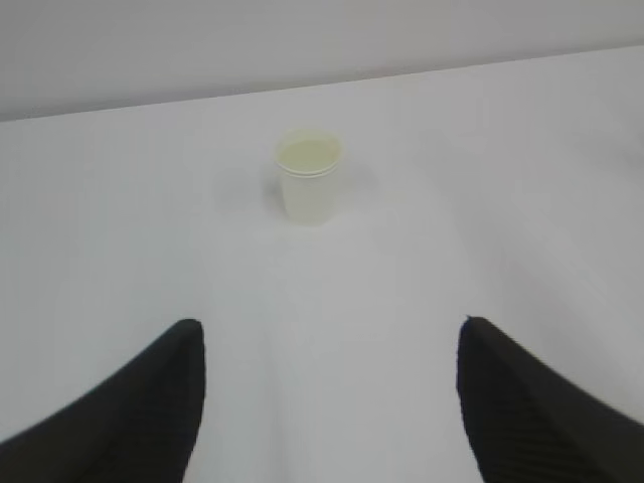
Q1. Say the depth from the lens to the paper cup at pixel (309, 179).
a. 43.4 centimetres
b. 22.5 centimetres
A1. a

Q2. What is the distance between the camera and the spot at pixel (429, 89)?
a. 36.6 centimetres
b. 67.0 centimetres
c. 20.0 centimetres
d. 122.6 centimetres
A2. b

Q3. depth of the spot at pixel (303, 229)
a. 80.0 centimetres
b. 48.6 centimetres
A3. b

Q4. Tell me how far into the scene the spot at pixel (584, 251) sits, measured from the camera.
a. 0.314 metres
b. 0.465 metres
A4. b

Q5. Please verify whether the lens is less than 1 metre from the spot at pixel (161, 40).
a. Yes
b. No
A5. a

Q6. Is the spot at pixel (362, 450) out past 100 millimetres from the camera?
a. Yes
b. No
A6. a

